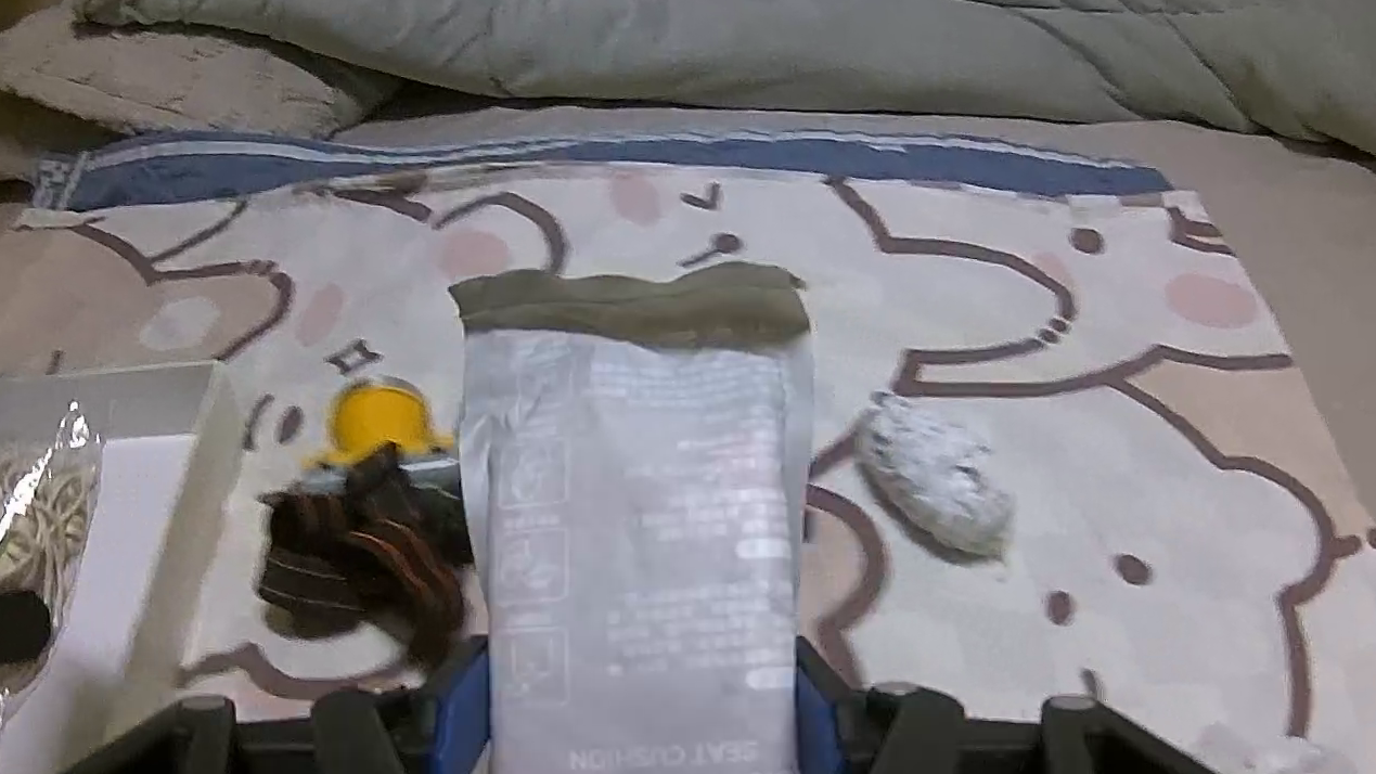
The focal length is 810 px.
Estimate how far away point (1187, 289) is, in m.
0.42
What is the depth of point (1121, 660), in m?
0.28
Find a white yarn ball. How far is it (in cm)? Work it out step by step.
Location: (931, 489)
Edges: (907, 521), (967, 430)
Size in the image = sqrt((967 - 907)**2 + (521 - 430)**2) = 109 px
True size ~ 4.6 cm
Distance from the camera = focal length * true size / size in the image = 810 * 4.6 / 109 = 34.2 cm
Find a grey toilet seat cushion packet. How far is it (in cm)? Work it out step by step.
Location: (639, 527)
Edges: (481, 578), (798, 567)
Size in the image = sqrt((798 - 481)**2 + (578 - 567)**2) = 317 px
True size ~ 5.2 cm
Distance from the camera = focal length * true size / size in the image = 810 * 5.2 / 317 = 13.3 cm
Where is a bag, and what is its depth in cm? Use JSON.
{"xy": [4, 511], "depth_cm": 17.0}
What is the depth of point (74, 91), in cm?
53.1
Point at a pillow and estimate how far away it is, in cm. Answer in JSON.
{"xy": [162, 72], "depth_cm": 55.1}
